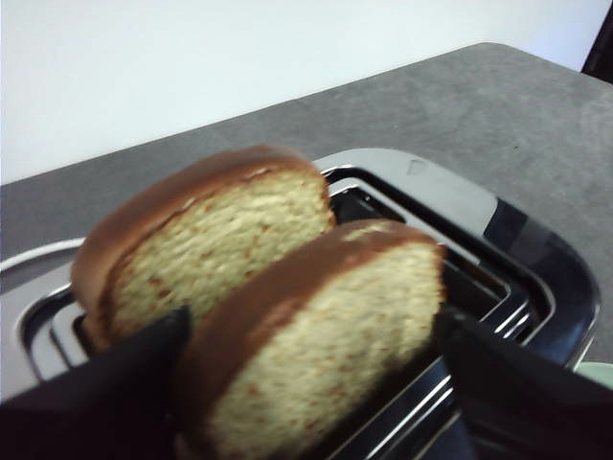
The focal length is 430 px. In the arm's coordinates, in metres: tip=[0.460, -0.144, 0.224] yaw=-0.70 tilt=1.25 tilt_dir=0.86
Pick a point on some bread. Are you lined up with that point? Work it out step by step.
Bread: at (290, 355)
Where the gripper would land, going straight down: (313, 318)
Gap right in the picture ≈ -0.005 m
Gap up in the picture ≈ -0.025 m
Picture right, in the arm's axes = (cos(yaw), sin(yaw)) = (cos(-0.70), sin(-0.70)) = (0.765, -0.644)
Picture up, in the arm's axes = (-sin(yaw), cos(yaw)) = (0.644, 0.765)
Move = gap right * picture right + gap up * picture up = -0.005 * (0.765, -0.644) + (-0.025) * (0.644, 0.765) = (-0.020, -0.016) m
New position = tip + move = (0.460, -0.144) + (-0.020, -0.016) = (0.440, -0.160) m
Length of the move = sqrt((-0.020)^2 + (-0.016)^2) = 0.026 m
Lined up (within 0.02 m)? 0.026 >= 0.02, so no
